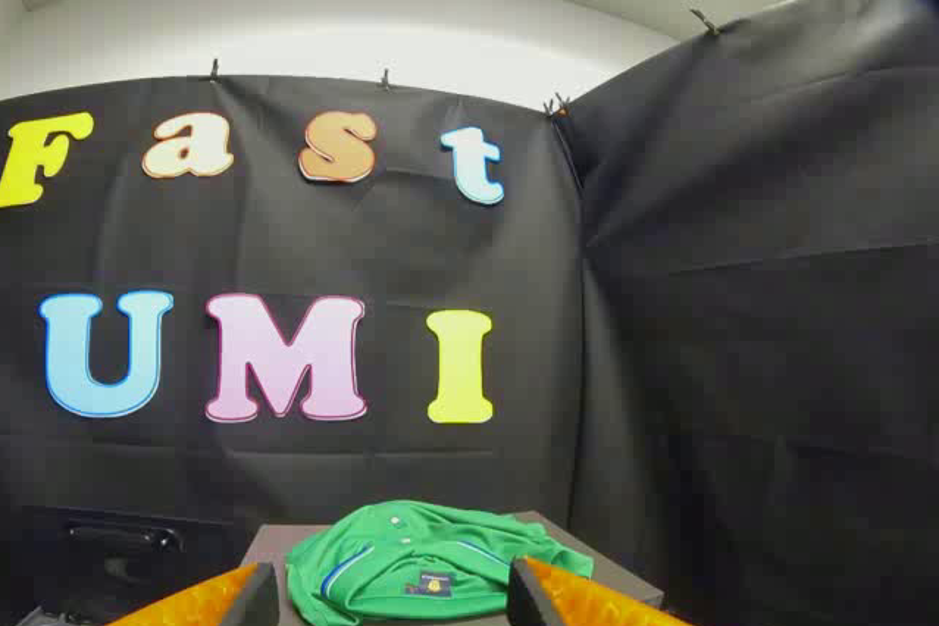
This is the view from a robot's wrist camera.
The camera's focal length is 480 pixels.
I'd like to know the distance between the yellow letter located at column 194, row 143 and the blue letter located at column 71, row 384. about 734 mm
